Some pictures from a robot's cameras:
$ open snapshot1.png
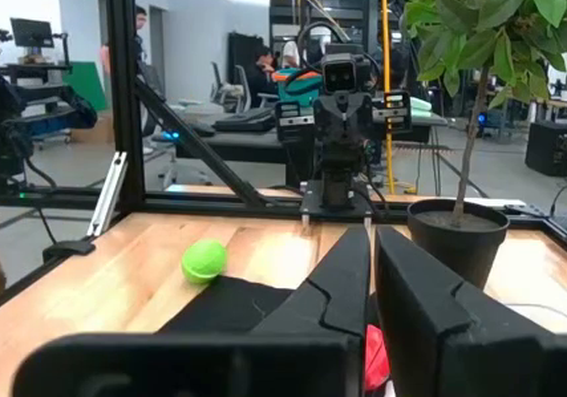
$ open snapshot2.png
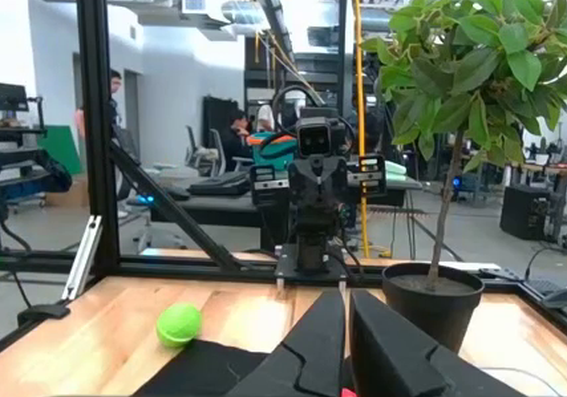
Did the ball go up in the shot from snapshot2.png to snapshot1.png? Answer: Yes
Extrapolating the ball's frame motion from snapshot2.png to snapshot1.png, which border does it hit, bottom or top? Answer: Top
